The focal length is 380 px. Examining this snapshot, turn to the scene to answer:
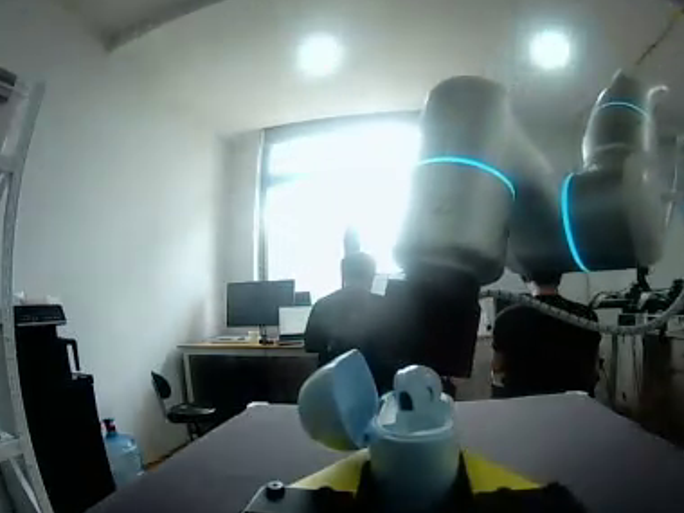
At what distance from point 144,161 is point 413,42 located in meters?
1.84

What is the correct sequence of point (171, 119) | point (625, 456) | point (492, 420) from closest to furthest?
point (625, 456), point (492, 420), point (171, 119)

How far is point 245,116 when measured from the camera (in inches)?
113.57

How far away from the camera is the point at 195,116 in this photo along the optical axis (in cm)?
273.0

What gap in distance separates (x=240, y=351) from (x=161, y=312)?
0.68 meters

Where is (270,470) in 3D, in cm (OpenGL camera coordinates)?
(-9.8, -25.6, -40.7)

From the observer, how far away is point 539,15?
1.65 meters

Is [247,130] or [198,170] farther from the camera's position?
[247,130]

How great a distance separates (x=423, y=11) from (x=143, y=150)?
1894 millimetres

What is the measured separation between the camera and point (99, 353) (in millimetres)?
1776

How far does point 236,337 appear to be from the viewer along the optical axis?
2.57 meters

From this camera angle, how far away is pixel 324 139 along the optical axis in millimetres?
3073

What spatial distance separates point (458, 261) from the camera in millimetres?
258

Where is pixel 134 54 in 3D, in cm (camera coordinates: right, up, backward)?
(-137.0, 130.6, -190.0)

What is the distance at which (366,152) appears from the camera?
9.781ft

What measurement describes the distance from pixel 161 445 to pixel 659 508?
262.8cm

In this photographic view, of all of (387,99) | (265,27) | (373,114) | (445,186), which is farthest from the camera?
(373,114)

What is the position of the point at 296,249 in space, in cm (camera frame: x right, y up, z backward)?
(-36.9, 6.2, -303.0)

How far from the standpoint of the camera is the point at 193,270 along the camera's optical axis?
8.902 ft

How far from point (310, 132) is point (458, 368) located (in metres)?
3.09

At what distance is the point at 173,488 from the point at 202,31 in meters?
2.29

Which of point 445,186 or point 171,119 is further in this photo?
point 171,119

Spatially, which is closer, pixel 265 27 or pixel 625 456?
pixel 625 456
